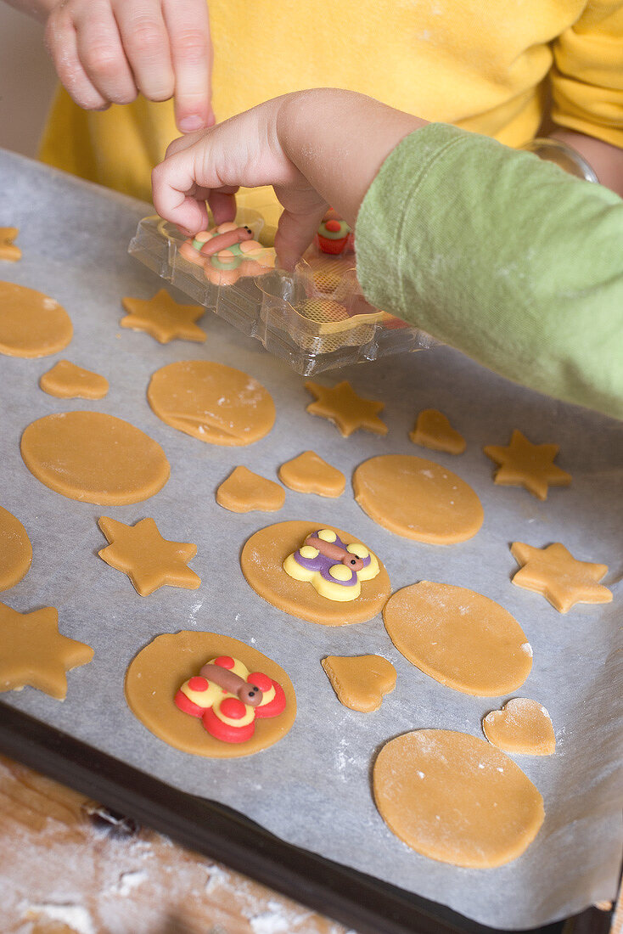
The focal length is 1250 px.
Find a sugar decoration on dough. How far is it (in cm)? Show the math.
Position in the image: (230, 699)
Edges: (176, 694), (285, 703)
Span in the image = sqrt((285 - 176)^2 + (703 - 694)^2) = 109 px
Physical span ≈ 3.9 cm
Depth = focal length * physical span / span in the image = 1250 * 3.9 / 109 = 44.7 cm
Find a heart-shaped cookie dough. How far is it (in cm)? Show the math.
Position in the image: (520, 728)
Edges: (483, 719), (555, 737)
Span in the image = sqrt((555 - 483)^2 + (737 - 719)^2) = 74 px
Physical span ≈ 2.8 cm
Depth = focal length * physical span / span in the image = 1250 * 2.8 / 74 = 47.3 cm
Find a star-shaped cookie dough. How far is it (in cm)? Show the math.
Position in the image: (148, 556)
Edges: (99, 525), (200, 582)
Span in the image = sqrt((200 - 99)^2 + (582 - 525)^2) = 116 px
Physical span ≈ 4.6 cm
Depth = focal length * physical span / span in the image = 1250 * 4.6 / 116 = 49.6 cm
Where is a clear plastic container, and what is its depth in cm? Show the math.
Position in the image: (275, 295)
Edges: (135, 236), (429, 346)
Span in the image = sqrt((429 - 135)^2 + (346 - 236)^2) = 314 px
Physical span ≈ 14.2 cm
Depth = focal length * physical span / span in the image = 1250 * 14.2 / 314 = 56.5 cm
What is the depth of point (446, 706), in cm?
47.4
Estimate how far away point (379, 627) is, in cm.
50.0
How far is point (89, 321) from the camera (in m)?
0.624
